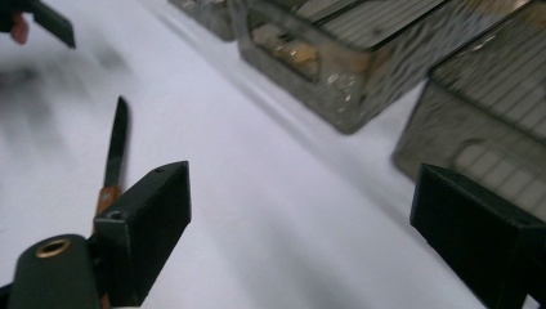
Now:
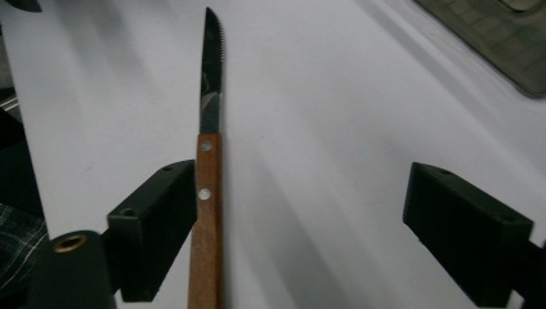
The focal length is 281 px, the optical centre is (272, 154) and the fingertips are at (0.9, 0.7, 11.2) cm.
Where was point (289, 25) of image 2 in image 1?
[181, 102]
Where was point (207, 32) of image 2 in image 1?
[118, 114]
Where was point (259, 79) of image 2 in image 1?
[154, 143]
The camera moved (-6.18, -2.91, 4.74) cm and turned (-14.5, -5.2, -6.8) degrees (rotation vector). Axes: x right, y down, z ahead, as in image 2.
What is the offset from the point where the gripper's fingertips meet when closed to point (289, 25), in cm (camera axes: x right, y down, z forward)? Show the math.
Match in image 1: (181, 102)
Lens distortion: small
Corrected for the turn = (181, 102) rotated by (14.5, 5.2, 6.8) degrees = (213, 16)
Parallax in x = 213 - 289 = -76 px
Pixels from centre = 213 - 272 = -59 px
Depth = (focal length × move right - pixels from centre × move ahead) / parallax = (281 × (-6.18) - (-59) × 4.74) / (-76) = (-1736.58 - (-279.66)) / (-76) = -1456.92 / (-76) = 19.2 cm
Right of the camera = (x - centre x) × depth / focal length = (289 - 272) × 19.2 / 281 = 1.2 cm
Down from the camera = (y - centre y) × depth / focal length = (25 - 154) × 19.2 / 281 = -8.8 cm
Offset = (right, down, depth) - fingertips = (1.2, -8.8, 19.2) - (0.9, 0.7, 11.2) = (0.3, -9.5, 8.0) cm
Is that point where the fingertips would close? no
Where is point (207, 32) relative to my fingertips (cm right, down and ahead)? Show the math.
Match in image 1: (118, 114)
Lens distortion: small
Corrected for the turn = (118, 114) rotated by (14.5, 5.2, 6.8) degrees = (149, 23)
Parallax in x = 149 - 207 = -58 px
Pixels from centre = 149 - 272 = -123 px
Depth = (focal length × move right - pixels from centre × move ahead) / parallax = (281 × (-6.18) - (-123) × 4.74) / (-58) = (-1736.58 - (-583.02)) / (-58) = -1153.56 / (-58) = 19.9 cm
Right of the camera = (x - centre x) × depth / focal length = (207 - 272) × 19.9 / 281 = -4.6 cm
Down from the camera = (y - centre y) × depth / focal length = (32 - 154) × 19.9 / 281 = -8.6 cm
Offset = (right, down, depth) - fingertips = (-4.6, -8.6, 19.9) - (0.9, 0.7, 11.2) = (-5.5, -9.3, 8.7) cm
Is that point where the fingertips would close? no
